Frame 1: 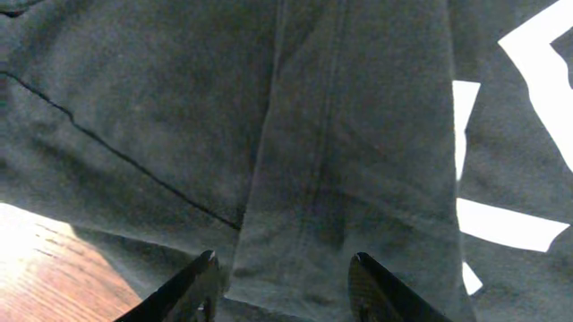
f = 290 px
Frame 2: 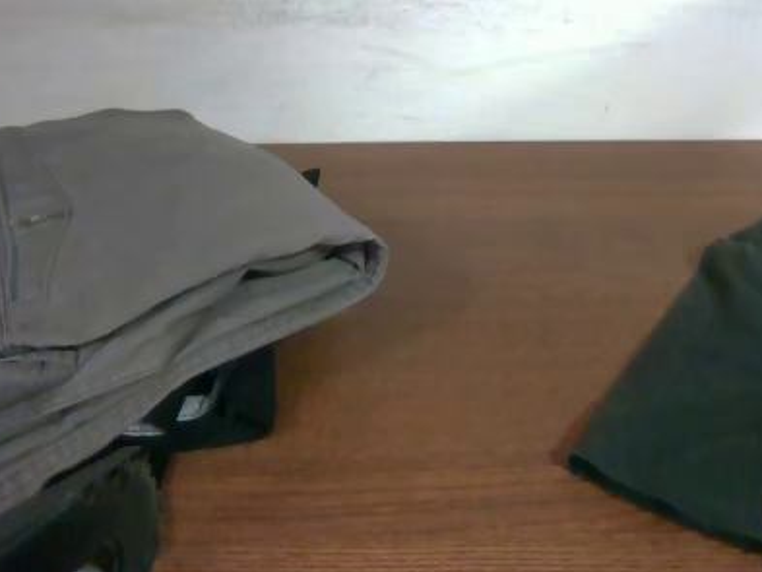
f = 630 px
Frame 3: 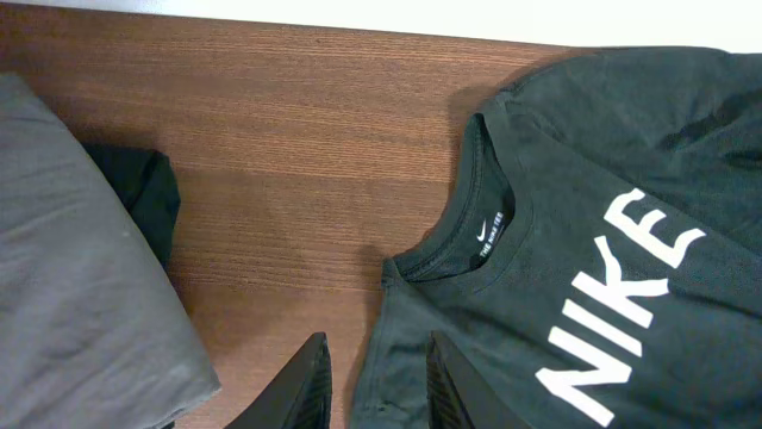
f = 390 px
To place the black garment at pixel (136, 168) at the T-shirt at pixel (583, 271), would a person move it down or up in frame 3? down
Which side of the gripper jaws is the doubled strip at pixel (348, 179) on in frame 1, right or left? right
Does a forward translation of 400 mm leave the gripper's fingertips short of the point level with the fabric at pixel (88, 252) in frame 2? nope
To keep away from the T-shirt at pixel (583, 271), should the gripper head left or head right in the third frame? left
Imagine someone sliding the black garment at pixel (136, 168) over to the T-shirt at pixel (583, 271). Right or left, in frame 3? right
